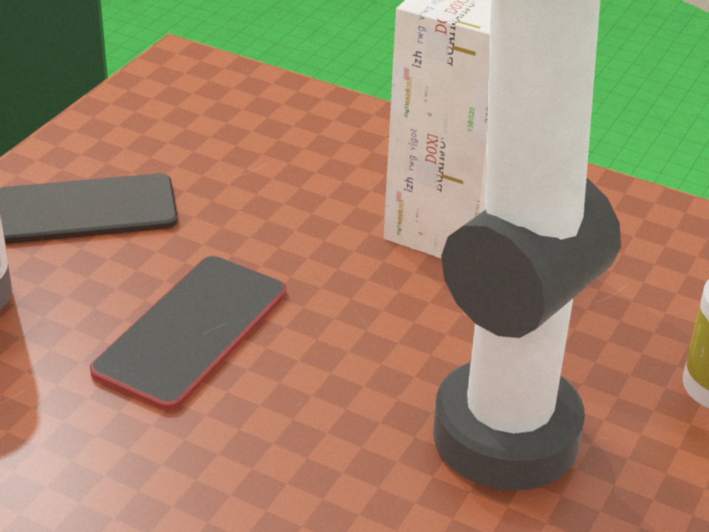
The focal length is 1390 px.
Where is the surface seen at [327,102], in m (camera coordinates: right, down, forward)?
(-0.024, -0.147, 1.254)

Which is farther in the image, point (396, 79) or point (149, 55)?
point (149, 55)

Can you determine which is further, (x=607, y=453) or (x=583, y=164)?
(x=607, y=453)

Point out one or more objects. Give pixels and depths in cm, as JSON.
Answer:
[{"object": "box", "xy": [437, 121], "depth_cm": 100.7}]

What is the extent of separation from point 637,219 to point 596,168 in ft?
0.249

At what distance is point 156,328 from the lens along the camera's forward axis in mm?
992

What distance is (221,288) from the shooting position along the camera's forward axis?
1.029 metres

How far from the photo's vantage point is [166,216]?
1098 mm

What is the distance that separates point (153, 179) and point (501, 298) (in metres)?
0.424

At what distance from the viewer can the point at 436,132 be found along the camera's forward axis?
1.013 m

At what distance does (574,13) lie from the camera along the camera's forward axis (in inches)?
28.02

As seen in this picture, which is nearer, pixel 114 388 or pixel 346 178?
pixel 114 388

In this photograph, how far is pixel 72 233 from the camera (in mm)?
1081

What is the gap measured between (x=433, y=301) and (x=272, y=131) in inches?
10.29

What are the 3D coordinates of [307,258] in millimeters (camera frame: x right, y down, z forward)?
(-36, -5, 1074)

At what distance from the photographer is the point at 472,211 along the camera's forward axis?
3.405 feet

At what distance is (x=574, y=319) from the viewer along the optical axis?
3.369ft

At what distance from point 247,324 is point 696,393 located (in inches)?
12.55
